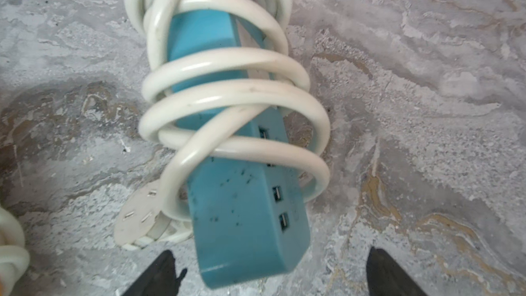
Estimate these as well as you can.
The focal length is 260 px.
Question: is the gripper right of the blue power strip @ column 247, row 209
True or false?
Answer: true

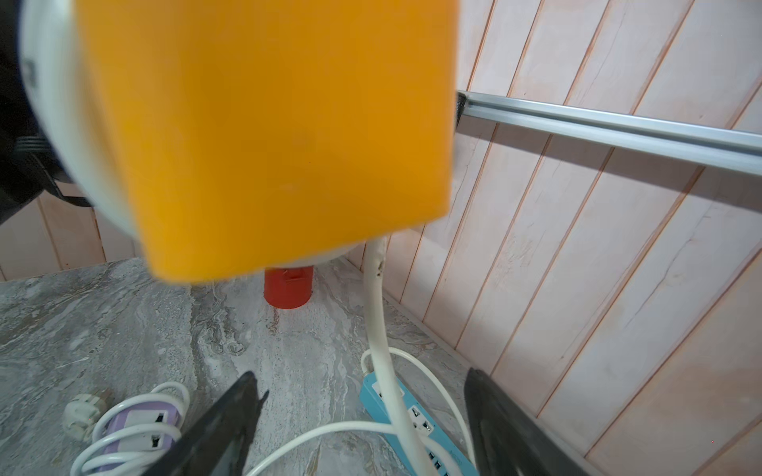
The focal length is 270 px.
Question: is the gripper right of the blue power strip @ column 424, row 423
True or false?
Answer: false

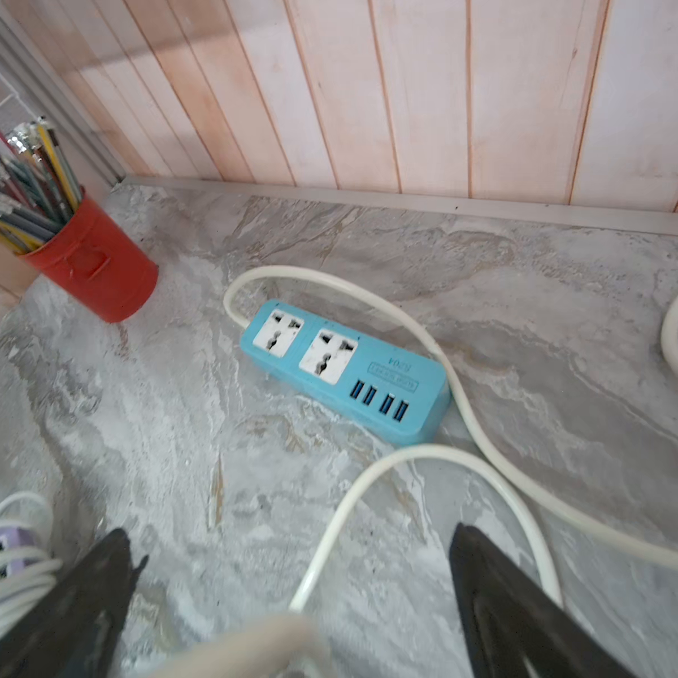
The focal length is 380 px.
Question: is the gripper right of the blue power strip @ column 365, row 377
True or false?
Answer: false

